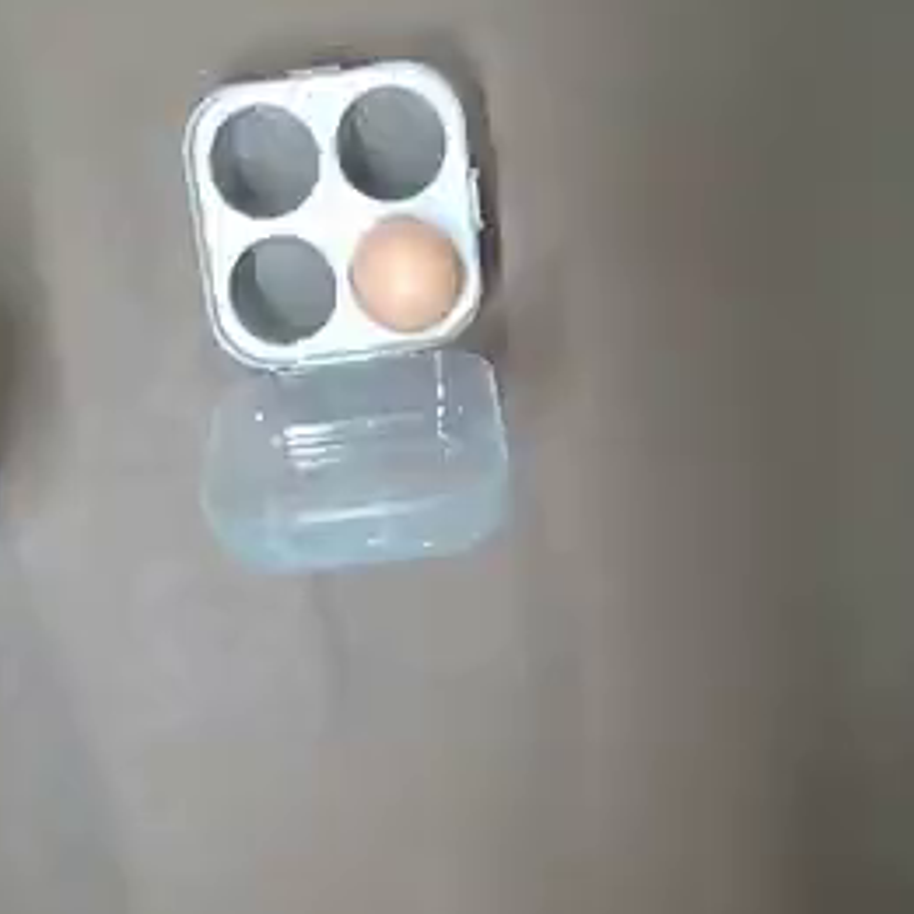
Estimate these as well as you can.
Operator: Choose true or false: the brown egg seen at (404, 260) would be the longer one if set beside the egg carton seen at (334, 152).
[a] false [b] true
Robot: a
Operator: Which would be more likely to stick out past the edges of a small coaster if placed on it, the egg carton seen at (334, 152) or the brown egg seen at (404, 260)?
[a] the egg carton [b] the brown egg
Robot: a
